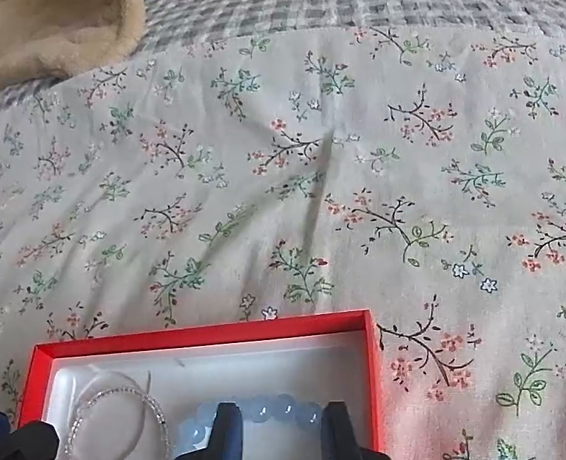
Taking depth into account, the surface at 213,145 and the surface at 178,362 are 0.233 m apart.
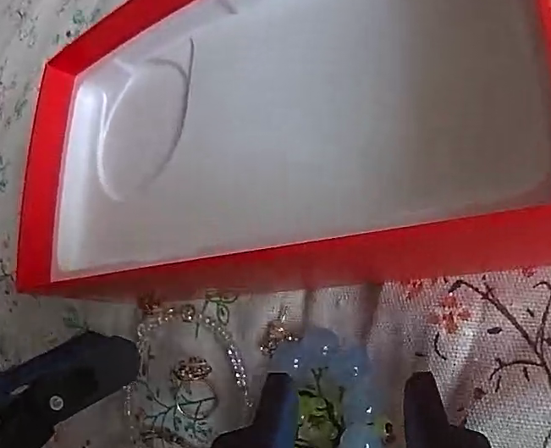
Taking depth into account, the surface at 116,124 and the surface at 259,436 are 0.138 m apart.
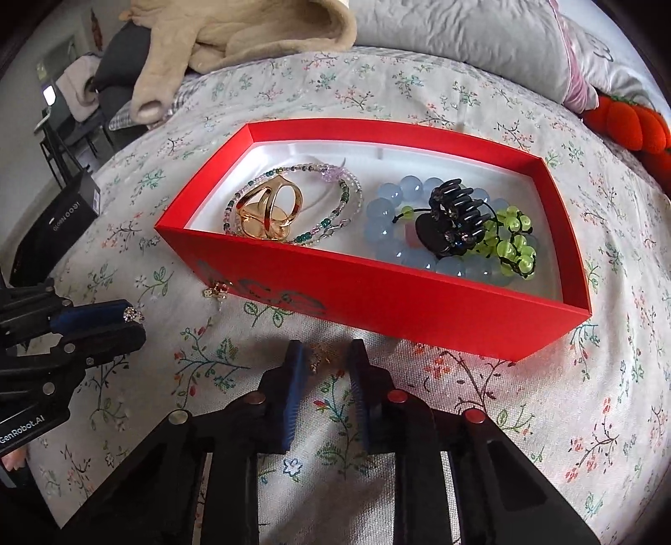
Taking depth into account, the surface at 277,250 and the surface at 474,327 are 0.075 m apart.
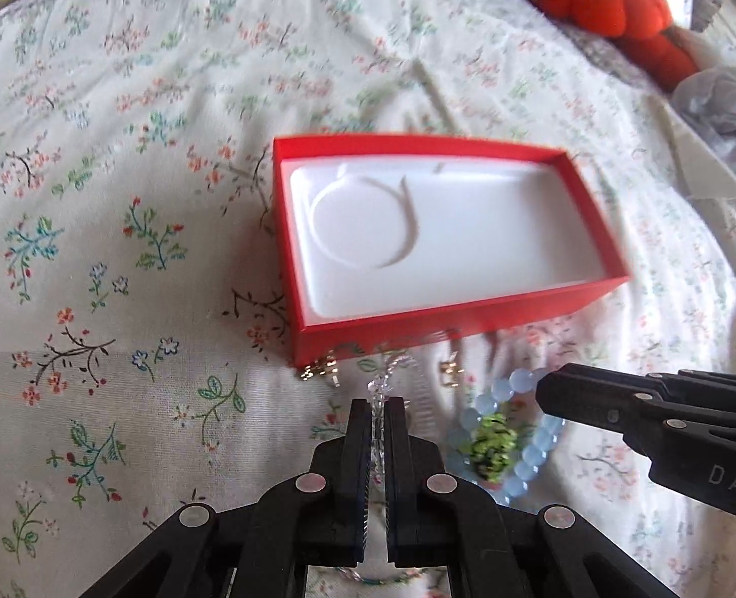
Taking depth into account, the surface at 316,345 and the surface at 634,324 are 0.241 m apart.
